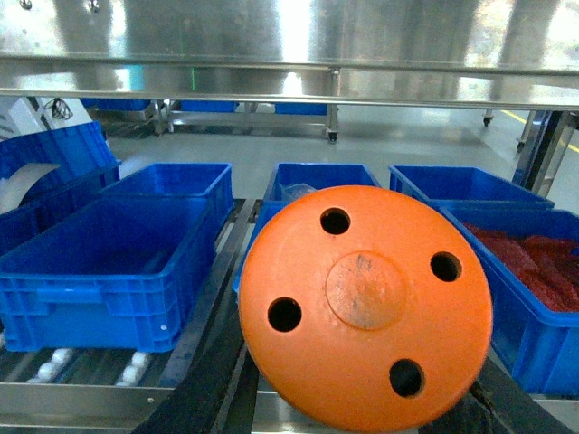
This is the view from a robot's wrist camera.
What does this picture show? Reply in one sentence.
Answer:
A round orange object with dark holes is in front of the camera, with several blue crates and metal rollers behind it.
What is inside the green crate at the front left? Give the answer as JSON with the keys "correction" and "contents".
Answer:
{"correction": "The crate at the front left is blue, not green.", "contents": "It looks empty."}
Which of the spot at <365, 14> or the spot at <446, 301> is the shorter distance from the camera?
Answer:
spot at <446, 301>
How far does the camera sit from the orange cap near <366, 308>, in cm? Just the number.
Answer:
6.5
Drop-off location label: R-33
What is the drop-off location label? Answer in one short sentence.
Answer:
The drop-off location label is R-33.
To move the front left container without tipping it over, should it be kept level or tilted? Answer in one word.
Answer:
Level
